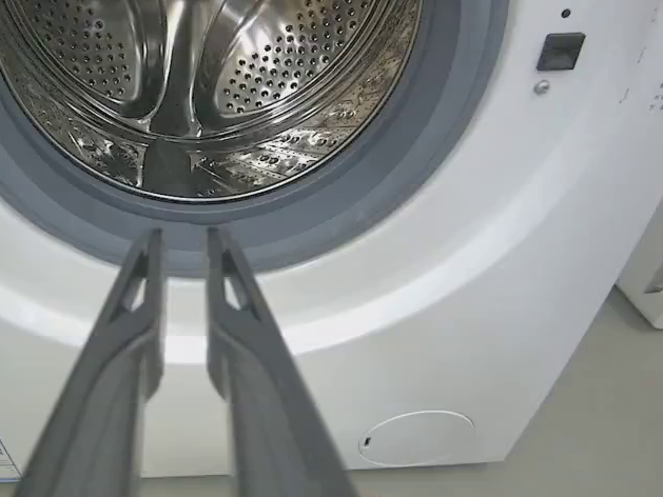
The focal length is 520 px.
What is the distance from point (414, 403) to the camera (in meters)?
0.529

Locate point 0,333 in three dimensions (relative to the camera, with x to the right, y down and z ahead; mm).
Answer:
(-260, 71, 366)

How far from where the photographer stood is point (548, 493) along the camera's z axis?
0.650m

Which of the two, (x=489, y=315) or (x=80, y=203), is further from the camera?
(x=489, y=315)

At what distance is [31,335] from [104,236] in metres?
0.110

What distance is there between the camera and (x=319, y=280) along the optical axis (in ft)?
1.391

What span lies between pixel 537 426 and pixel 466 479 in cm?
12.3

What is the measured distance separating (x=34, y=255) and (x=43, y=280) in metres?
0.027

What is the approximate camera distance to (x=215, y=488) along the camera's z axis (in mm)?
574

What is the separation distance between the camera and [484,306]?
1.467 ft

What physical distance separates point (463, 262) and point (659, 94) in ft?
0.522

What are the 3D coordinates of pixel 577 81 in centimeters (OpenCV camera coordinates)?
(14.6, -10.3, 35.2)

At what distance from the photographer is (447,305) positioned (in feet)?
1.431

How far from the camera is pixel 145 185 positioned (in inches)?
17.70

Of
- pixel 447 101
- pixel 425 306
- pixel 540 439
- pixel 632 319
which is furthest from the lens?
pixel 632 319

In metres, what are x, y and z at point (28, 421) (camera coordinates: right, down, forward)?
(-0.283, 0.168, 0.446)

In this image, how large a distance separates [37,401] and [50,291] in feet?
0.418

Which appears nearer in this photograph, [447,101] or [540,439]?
[447,101]

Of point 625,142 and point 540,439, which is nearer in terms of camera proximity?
point 625,142

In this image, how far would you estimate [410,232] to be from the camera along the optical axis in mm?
410

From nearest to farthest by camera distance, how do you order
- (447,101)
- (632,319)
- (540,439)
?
(447,101) → (540,439) → (632,319)

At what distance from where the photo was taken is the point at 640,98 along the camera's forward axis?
13.63 inches
